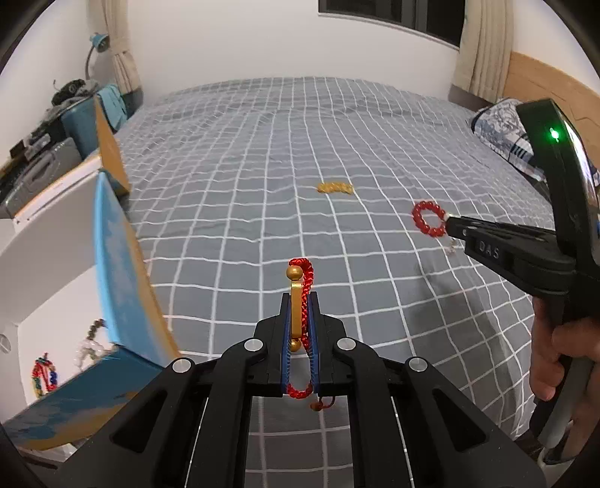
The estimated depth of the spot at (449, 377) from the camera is 16.2 cm.
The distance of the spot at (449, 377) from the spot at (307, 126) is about 65.9 cm.
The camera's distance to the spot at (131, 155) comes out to 52.2 cm.
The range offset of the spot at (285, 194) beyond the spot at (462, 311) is 13.8 cm.
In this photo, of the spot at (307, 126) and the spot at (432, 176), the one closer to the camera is the spot at (432, 176).
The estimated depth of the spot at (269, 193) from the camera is 35.4 cm.
